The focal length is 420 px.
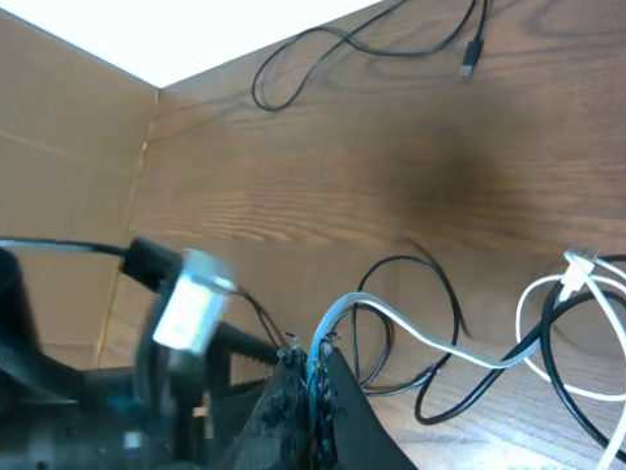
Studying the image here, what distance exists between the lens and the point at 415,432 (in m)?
0.44

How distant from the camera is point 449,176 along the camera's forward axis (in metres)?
0.48

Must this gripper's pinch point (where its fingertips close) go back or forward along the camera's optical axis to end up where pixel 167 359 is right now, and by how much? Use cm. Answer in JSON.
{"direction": "forward", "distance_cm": 11.1}

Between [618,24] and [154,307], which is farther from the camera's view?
[618,24]

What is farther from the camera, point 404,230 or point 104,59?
point 104,59

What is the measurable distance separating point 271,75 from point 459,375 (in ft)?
1.82

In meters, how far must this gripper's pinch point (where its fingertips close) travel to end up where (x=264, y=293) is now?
0.54

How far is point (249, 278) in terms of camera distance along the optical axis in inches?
25.61

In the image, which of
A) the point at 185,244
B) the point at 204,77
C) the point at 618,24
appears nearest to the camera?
the point at 618,24

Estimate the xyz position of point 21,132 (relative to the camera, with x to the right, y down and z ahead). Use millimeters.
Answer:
(-552, -194, 780)

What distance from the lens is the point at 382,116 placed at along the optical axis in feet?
1.81

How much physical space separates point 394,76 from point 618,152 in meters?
0.28

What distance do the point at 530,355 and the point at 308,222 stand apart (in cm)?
31.9

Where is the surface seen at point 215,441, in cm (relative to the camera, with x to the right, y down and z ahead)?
(-4.5, 9.7, 19.6)

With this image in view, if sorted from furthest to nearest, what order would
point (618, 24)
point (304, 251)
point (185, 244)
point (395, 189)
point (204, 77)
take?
point (204, 77)
point (185, 244)
point (304, 251)
point (395, 189)
point (618, 24)

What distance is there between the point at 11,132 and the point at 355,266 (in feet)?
2.29

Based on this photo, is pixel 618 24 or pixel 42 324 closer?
pixel 618 24

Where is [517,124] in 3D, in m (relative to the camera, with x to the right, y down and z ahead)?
(0.211, -0.114, 0.440)

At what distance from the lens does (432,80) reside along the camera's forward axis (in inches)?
20.29

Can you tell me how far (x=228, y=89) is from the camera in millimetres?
797

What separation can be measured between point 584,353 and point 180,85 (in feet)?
2.88

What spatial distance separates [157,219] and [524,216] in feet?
2.29

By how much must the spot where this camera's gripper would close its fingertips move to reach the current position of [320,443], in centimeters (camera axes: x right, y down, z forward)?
(0.4, -0.4, -3.3)

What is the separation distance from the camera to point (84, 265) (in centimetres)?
88.0

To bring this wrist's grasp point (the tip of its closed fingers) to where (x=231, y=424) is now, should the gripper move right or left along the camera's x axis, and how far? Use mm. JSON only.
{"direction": "left", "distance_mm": 36}

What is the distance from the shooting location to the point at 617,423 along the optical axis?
0.34 metres

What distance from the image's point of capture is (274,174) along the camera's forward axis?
2.180 ft
